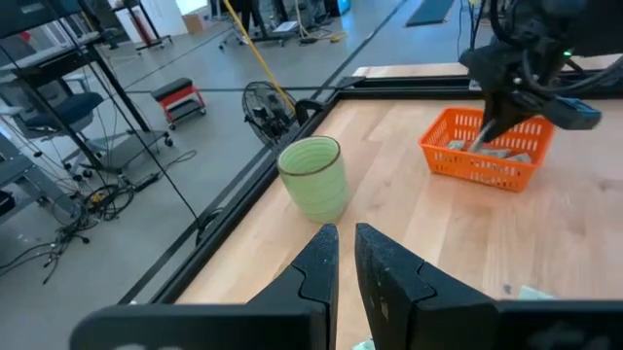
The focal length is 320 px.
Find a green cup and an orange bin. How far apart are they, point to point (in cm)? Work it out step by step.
Green cup: pixel (310, 161), depth ≈ 45.1 cm
Orange bin: pixel (504, 174), depth ≈ 39.9 cm
Difference in the image plane ≈ 24.9 cm
Depth difference = 45.1 − 39.9 = 5.2 cm
Total distance = √(difference in the image plane² + depth difference²) = √(24.9² + 5.2²) = 25.4 cm
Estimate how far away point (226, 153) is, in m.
2.576
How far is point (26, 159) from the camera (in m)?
2.127
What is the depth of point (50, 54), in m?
2.156
